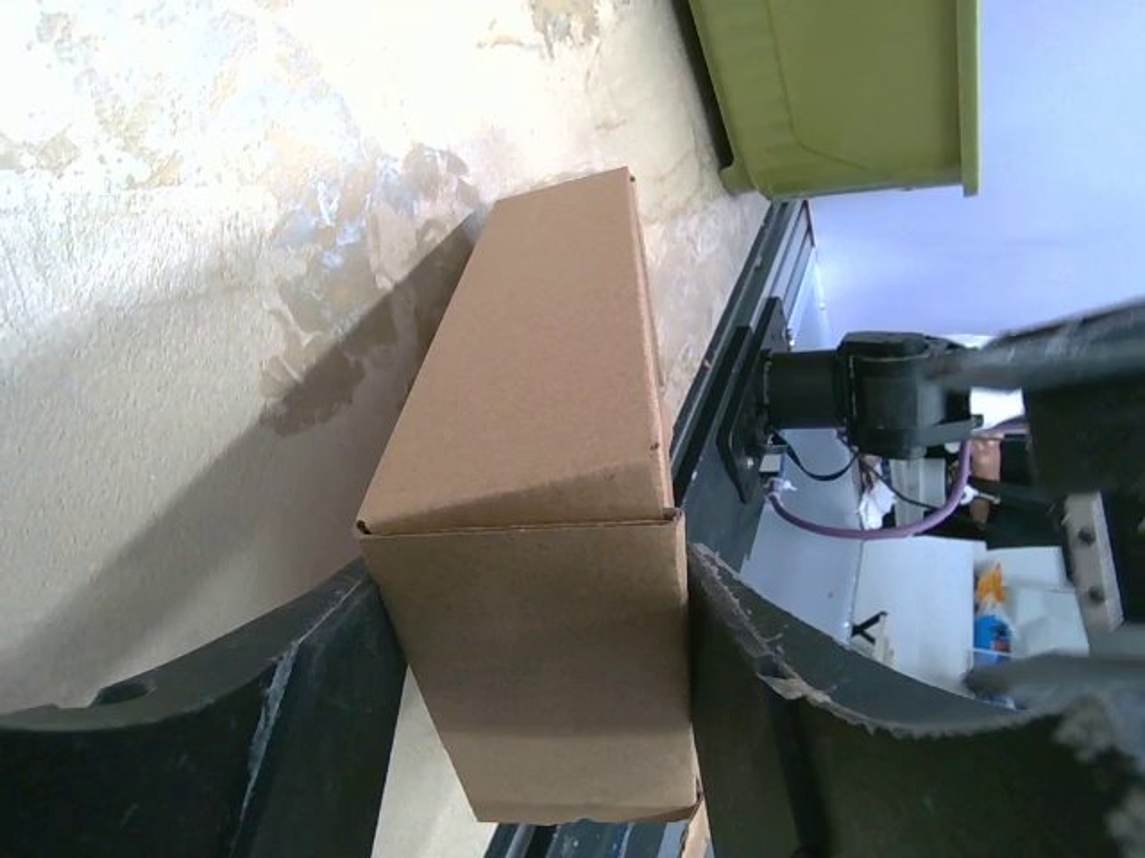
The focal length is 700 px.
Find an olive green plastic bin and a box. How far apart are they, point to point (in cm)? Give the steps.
Olive green plastic bin: pixel (841, 93), depth: about 42.7 cm
Box: pixel (523, 528), depth: about 10.7 cm
Offset across the image: about 28.1 cm
Depth offset = 42.7 - 10.7 = 32.0 cm
Distance = sqrt(offset across the image^2 + depth offset^2) = sqrt(28.1^2 + 32.0^2) = 42.6 cm
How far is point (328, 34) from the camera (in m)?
0.202
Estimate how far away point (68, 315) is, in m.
0.143
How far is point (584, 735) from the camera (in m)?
0.132
